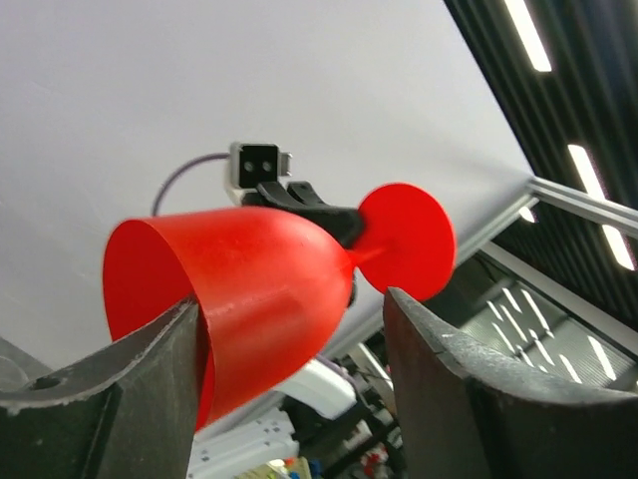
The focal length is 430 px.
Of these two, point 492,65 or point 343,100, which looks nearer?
point 343,100

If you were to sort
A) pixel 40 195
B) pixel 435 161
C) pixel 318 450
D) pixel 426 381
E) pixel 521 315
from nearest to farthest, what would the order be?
pixel 426 381 → pixel 318 450 → pixel 40 195 → pixel 435 161 → pixel 521 315

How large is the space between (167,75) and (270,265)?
0.608 metres

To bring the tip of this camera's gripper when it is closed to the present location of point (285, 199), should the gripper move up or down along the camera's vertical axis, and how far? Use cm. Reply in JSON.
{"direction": "up", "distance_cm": 5.2}

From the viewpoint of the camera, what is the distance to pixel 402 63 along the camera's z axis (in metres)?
0.743

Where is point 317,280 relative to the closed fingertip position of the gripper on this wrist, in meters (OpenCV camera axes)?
(0.006, -0.003, 0.021)

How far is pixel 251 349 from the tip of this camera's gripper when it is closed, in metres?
0.025

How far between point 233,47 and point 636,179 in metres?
2.580

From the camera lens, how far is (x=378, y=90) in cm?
75.0

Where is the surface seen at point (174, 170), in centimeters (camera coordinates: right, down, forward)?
(-24.2, -11.6, 71.4)

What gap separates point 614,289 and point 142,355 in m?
4.128

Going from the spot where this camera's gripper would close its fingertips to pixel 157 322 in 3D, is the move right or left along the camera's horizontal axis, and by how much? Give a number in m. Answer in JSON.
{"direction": "left", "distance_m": 0.034}

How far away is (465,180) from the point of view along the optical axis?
861 millimetres

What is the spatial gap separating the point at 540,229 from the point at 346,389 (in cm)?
384.4

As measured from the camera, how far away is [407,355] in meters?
0.108

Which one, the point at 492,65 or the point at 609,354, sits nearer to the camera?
the point at 492,65

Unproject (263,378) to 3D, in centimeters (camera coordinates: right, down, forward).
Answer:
(-2.0, 5.1, 15.6)

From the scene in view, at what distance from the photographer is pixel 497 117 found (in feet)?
2.713

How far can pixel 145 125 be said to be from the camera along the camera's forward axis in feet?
2.217

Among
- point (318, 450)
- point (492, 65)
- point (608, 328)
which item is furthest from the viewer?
point (608, 328)

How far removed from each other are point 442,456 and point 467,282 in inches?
212.29

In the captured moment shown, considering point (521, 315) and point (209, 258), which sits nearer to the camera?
point (209, 258)

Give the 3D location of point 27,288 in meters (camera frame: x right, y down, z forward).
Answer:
(-0.504, 0.085, 0.722)

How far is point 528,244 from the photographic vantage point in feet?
14.189

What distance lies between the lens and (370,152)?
78.9 cm

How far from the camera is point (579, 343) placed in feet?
13.142

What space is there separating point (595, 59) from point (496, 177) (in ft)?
5.725
